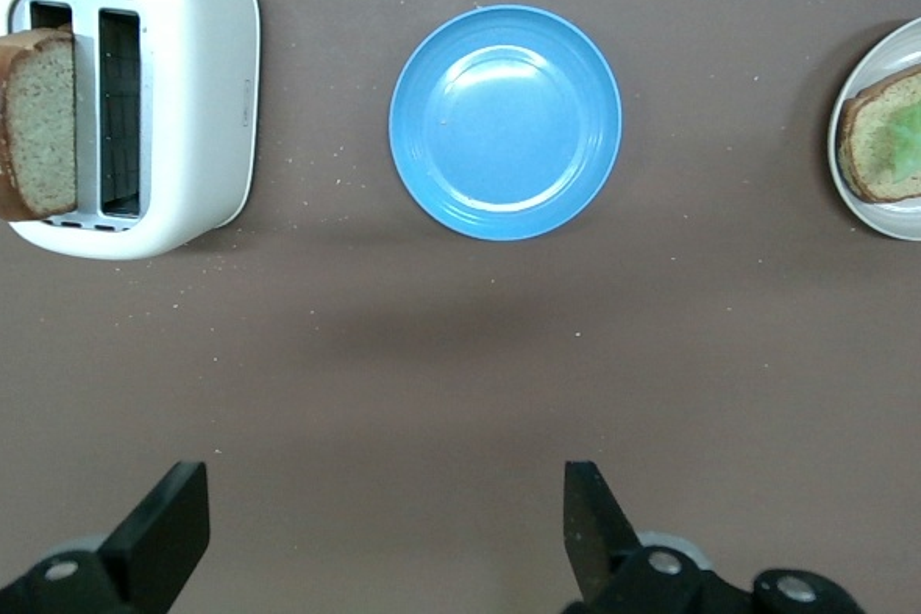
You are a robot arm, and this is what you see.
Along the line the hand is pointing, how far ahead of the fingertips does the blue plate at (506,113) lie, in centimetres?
38.2 centimetres more.
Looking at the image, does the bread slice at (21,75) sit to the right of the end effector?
no
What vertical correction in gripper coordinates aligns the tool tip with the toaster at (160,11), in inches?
For the arm to point straight at the toaster at (160,11), its up/down shift in the gripper's own frame is 7.3 inches up.
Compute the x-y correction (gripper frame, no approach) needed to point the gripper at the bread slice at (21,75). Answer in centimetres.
Go 20.8 centimetres to the left and 13.9 centimetres up.
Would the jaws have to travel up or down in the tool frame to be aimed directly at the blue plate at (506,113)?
In the tool frame, the vertical direction toward the blue plate at (506,113) is up.
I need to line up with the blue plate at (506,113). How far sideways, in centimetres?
Around 7.9 centimetres to the right.
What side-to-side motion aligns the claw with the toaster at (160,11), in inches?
6.0 inches to the left.
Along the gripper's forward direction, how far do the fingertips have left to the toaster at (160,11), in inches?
It's 8.6 inches.
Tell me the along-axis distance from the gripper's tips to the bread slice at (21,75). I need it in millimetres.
Roughly 170 millimetres.
